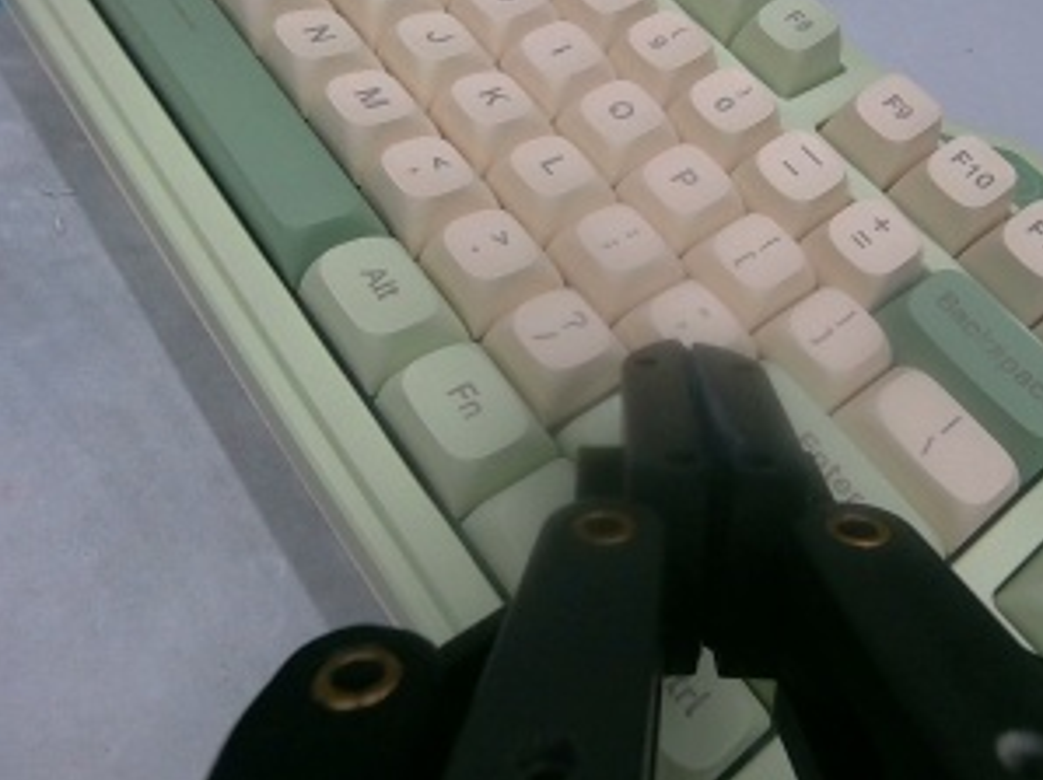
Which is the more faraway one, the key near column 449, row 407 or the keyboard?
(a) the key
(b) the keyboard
(b) the keyboard
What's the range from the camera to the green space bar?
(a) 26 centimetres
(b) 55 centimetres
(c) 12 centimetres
(c) 12 centimetres
